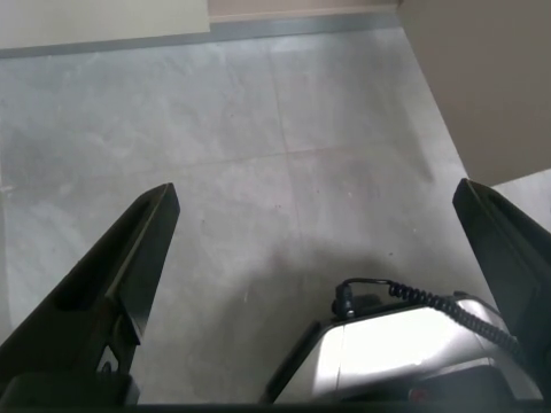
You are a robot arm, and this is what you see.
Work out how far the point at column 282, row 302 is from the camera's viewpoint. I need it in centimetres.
74.4
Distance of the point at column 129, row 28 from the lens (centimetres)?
68.0
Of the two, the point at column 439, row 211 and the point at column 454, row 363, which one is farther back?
point at column 439, row 211
